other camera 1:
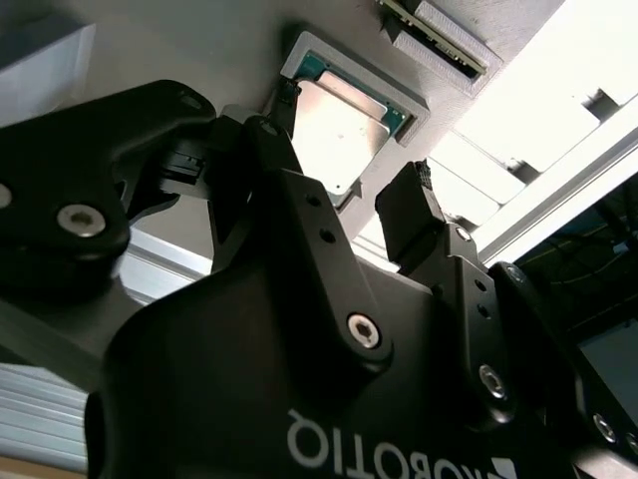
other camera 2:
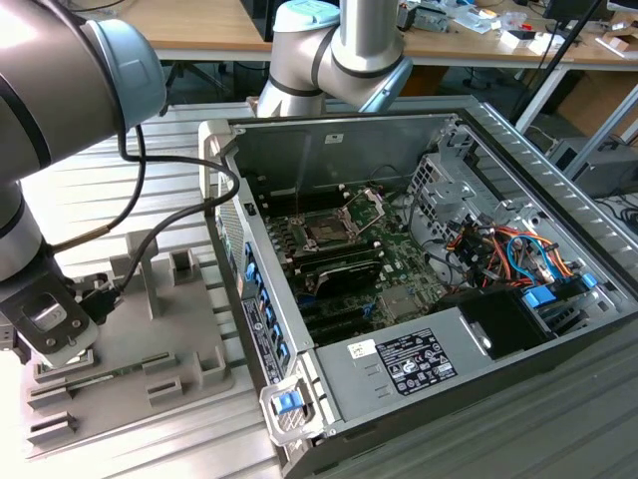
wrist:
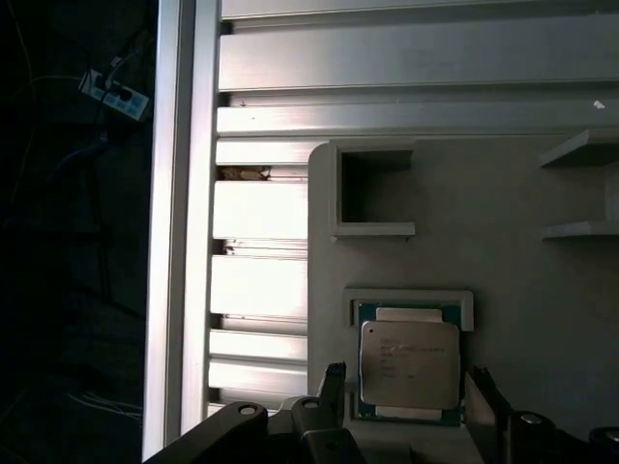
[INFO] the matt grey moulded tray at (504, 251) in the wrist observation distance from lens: 15.9 cm
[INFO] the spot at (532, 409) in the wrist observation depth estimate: 15.5 cm
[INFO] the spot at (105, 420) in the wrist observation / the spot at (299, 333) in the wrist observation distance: 125.0 cm
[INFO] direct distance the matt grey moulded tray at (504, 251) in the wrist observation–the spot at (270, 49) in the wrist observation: 15.0 cm
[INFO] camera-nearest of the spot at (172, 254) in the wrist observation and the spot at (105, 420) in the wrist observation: The spot at (172, 254) in the wrist observation
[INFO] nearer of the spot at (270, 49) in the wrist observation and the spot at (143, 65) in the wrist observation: The spot at (270, 49) in the wrist observation
